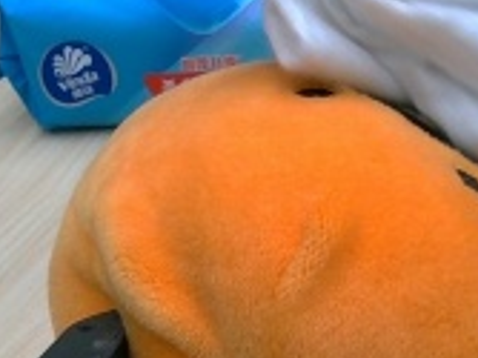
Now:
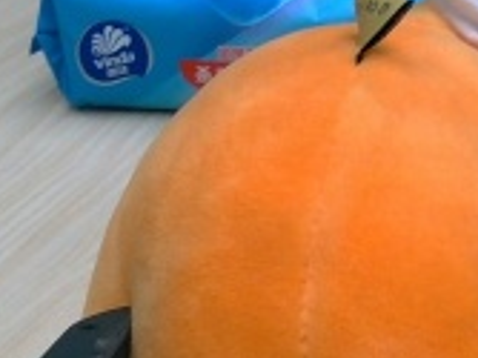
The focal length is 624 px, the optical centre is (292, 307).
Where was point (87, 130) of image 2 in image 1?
[60, 153]
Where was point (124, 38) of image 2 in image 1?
[85, 58]
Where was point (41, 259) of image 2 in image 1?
[11, 299]
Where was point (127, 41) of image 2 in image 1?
[88, 61]
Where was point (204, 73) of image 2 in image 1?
[170, 85]
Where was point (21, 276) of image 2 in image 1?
out of view
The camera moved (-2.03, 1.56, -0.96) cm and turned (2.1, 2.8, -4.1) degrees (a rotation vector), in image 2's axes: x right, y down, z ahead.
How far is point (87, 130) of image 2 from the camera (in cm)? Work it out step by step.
Match in image 1: (60, 153)
Lens distortion: small
Without the rotation = (60, 153) rotated by (-2.1, -2.8, 4.1) degrees = (38, 157)
Disparity in x = 38 - 87 = -49 px
Pixels from centre = 38 - 292 = -254 px
Depth = (focal length × move right - pixels from centre × move ahead) / disparity = (624 × (-2.03) - (-254) × (-0.96)) / (-49) = (-1266.72 - 243.84) / (-49) = -1510.56 / (-49) = 30.8 cm
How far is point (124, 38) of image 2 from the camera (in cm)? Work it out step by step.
Match in image 1: (85, 58)
Lens distortion: small
Without the rotation = (85, 58) rotated by (-2.1, -2.8, 4.1) degrees = (72, 65)
Disparity in x = 72 - 124 = -52 px
Pixels from centre = 72 - 292 = -220 px
Depth = (focal length × move right - pixels from centre × move ahead) / disparity = (624 × (-2.03) - (-220) × (-0.96)) / (-52) = (-1266.72 - 211.2) / (-52) = -1477.92 / (-52) = 28.4 cm
